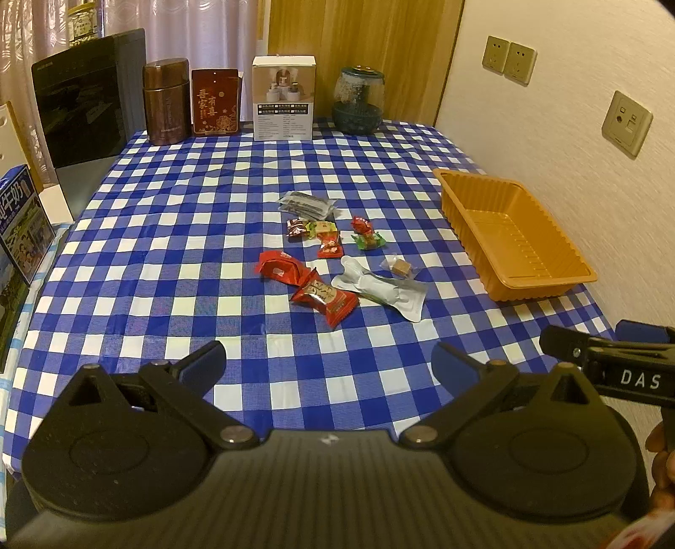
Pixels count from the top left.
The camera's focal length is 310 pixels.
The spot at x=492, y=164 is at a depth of 67 cm.
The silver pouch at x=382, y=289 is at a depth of 37 cm.
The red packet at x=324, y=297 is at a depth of 35 cm.
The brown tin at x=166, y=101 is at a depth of 57 cm.
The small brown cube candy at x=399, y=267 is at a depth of 41 cm.
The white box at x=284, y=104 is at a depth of 62 cm.
